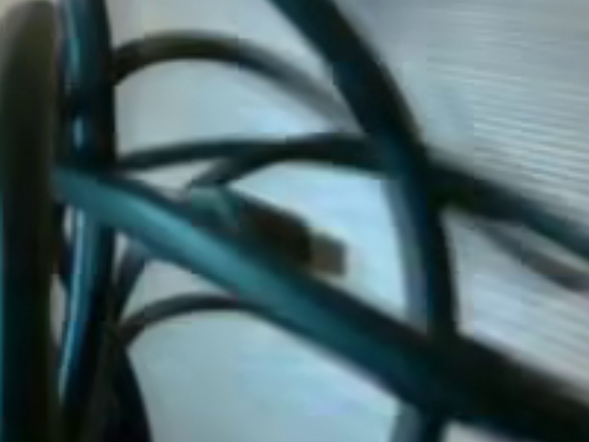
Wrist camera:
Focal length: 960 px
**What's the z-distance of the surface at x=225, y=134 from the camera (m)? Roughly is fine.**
0.31 metres

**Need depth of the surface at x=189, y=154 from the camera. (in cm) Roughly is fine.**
32 centimetres

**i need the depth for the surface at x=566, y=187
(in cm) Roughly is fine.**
25 centimetres

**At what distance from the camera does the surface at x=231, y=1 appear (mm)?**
332 millimetres

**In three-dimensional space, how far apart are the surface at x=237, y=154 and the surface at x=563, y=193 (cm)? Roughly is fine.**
10 centimetres

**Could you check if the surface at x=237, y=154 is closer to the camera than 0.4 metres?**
yes

